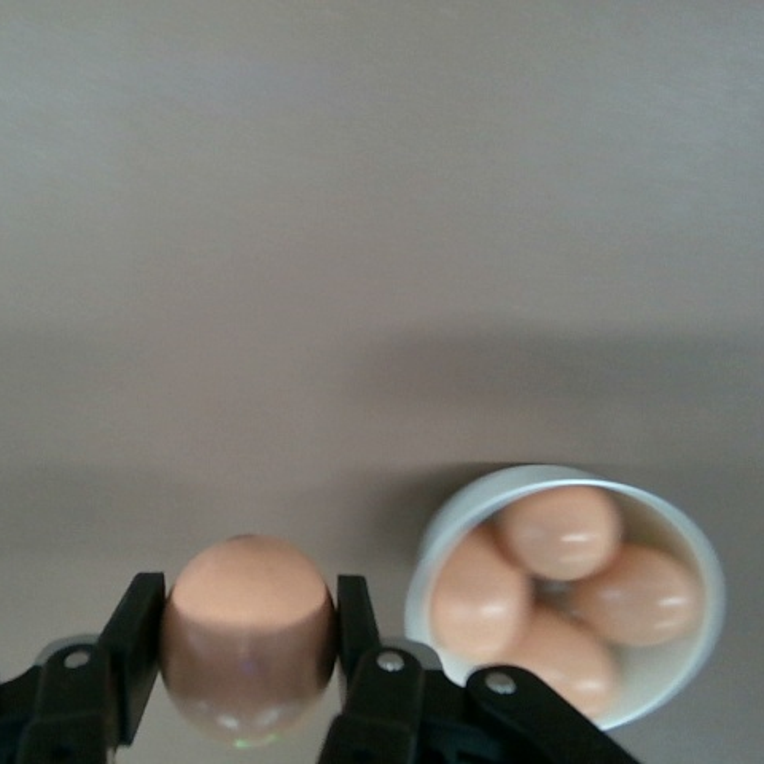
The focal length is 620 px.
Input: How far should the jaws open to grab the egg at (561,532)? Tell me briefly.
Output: 4.6 centimeters, roughly.
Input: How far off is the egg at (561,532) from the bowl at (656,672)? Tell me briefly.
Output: Just about 8.3 centimeters.
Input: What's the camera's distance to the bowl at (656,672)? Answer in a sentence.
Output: It's about 25.1 centimeters away.
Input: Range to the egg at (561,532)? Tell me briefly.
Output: Depth: 23.0 centimeters.
